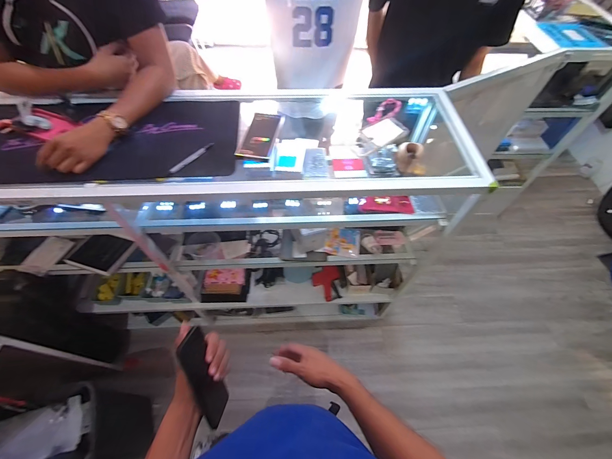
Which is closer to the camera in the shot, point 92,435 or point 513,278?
point 92,435

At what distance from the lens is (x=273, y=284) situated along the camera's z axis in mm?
1301

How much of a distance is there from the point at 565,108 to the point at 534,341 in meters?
1.140

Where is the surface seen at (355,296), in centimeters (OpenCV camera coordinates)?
(22.6, 30.7, 127.8)

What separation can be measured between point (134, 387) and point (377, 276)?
42.48 inches

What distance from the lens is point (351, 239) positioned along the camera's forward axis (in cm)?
109.7

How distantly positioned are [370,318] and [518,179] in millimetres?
1232

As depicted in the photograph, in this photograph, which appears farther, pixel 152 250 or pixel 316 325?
pixel 316 325

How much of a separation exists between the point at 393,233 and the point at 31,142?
114.3 cm

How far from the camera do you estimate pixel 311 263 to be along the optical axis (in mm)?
1064

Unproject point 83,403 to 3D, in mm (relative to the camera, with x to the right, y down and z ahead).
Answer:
(-763, 597, 957)

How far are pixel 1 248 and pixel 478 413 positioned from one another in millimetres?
2194

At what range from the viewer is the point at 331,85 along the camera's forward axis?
1.337 m

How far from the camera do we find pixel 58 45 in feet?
2.366

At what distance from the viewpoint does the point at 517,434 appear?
1.285 metres

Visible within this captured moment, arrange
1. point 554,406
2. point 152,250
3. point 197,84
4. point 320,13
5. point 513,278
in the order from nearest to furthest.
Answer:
point 152,250 → point 320,13 → point 554,406 → point 513,278 → point 197,84

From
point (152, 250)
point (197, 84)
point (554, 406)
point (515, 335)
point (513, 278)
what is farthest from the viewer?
point (197, 84)

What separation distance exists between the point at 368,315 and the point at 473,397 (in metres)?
0.638

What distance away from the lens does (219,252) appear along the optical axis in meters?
1.041

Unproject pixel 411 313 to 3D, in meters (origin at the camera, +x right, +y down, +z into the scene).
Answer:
(0.562, 0.449, 1.492)

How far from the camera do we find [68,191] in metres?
0.617

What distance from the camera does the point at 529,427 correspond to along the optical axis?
4.193 ft

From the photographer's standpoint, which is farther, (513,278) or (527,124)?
(513,278)
